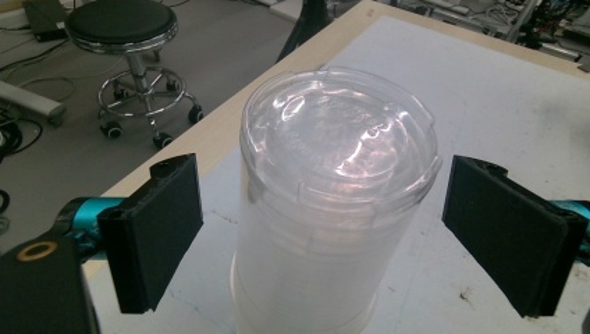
Comparing how far the spot at 541,78 and the spot at 59,180 are from the camera, the nearer is the spot at 541,78.
From the viewpoint of this photo, the spot at 251,75 is 154.3cm away.
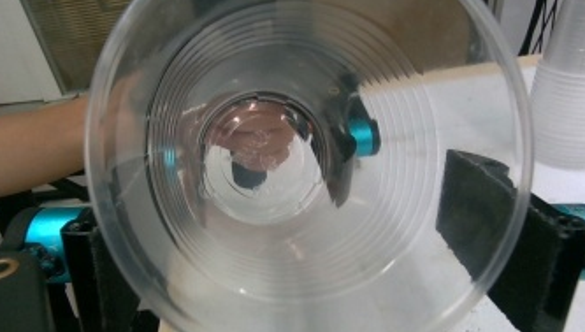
Comparing how far the spot at 78,239 and the spot at 30,48 are from the camera, the nearer is the spot at 78,239.
From the viewpoint of this photo, the spot at 564,51 is 32.7cm away.
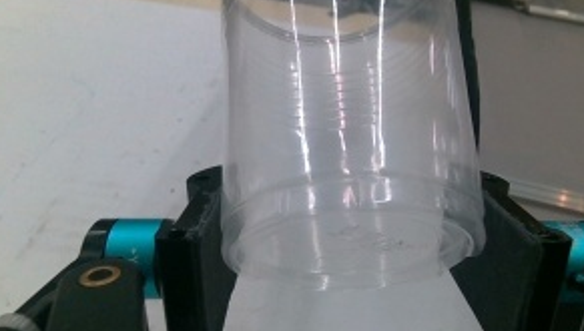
Comparing how far the spot at 211,25 and the spot at 538,93 are from the camera, the nearer is the spot at 211,25.
From the viewpoint of this photo, the spot at 520,317 is 7.8cm away.
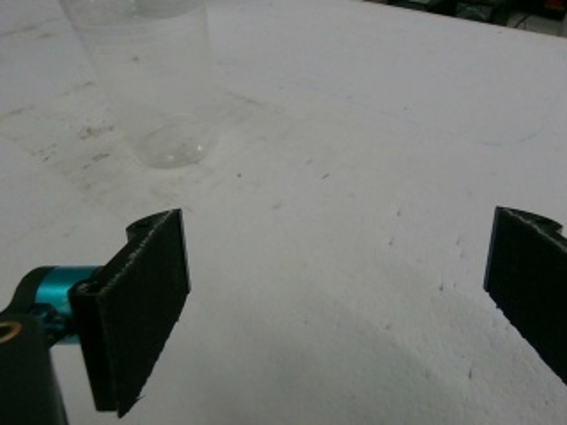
Comparing how far the spot at 286,346 and the spot at 170,45 are from the camera, the nearer is the spot at 286,346.
From the viewpoint of this photo, the spot at 248,337 is 13.5cm away.
